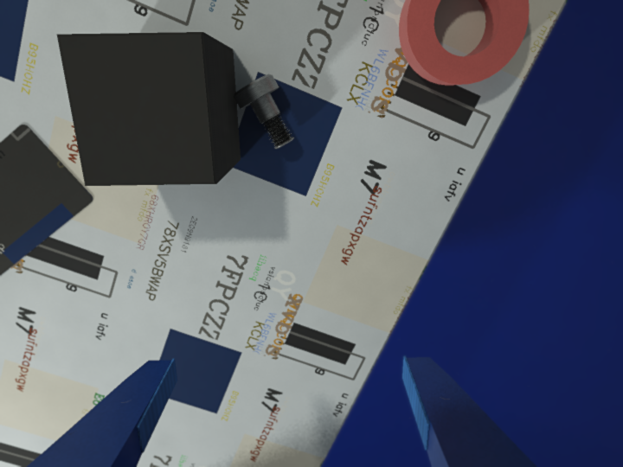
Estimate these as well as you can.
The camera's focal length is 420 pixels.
distance from the block at pixel (151, 107) to point (364, 82)? [meters] -> 0.115 meters
Judging by depth only, is the block at pixel (151, 107) nearer to the viewer than the bolt at pixel (265, 107)? Answer yes or no. -> yes
Could you figure out which of point (581, 415) and point (449, 167) is farther away? -> point (581, 415)
Which is nearer to the camera, would you say: point (381, 108) or point (530, 164)? -> point (381, 108)
Please report the distance between the lens and the card at pixel (33, 195). [meters] -> 0.244 meters
